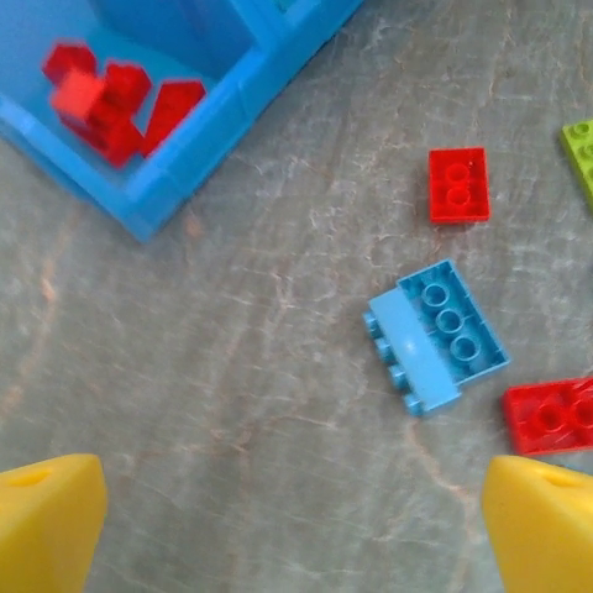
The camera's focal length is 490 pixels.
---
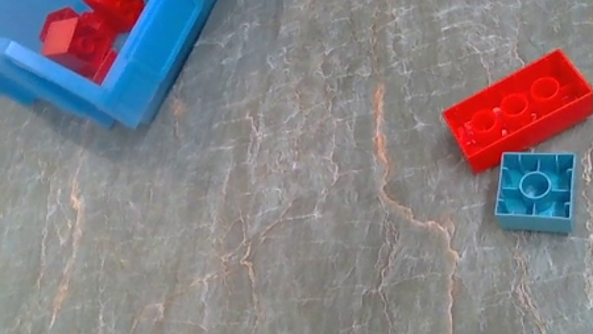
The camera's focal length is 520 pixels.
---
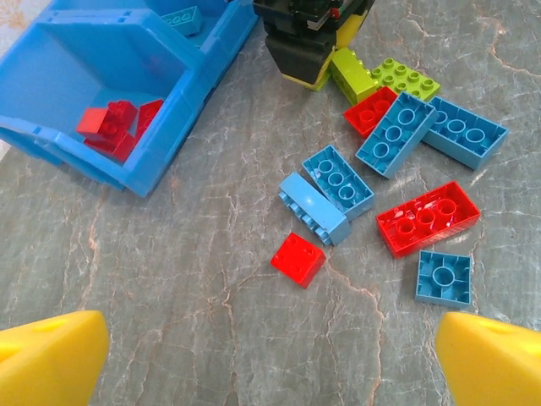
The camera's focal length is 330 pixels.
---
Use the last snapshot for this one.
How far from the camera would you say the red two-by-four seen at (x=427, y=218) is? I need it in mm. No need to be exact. 248
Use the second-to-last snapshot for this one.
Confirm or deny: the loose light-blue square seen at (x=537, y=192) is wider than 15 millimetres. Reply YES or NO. YES
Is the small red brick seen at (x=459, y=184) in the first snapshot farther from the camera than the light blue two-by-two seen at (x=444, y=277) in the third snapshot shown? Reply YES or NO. YES
